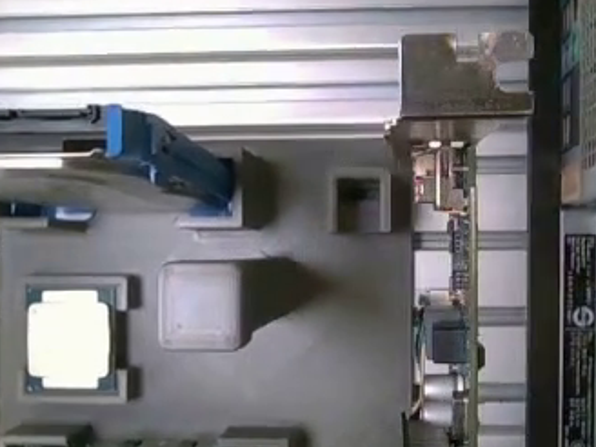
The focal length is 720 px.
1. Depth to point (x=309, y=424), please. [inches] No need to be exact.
14
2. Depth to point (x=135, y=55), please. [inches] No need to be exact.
16
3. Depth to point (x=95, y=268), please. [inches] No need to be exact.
15
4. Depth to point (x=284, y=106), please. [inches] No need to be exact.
15
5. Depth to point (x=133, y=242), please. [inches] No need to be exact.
15
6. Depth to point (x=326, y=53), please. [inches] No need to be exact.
15
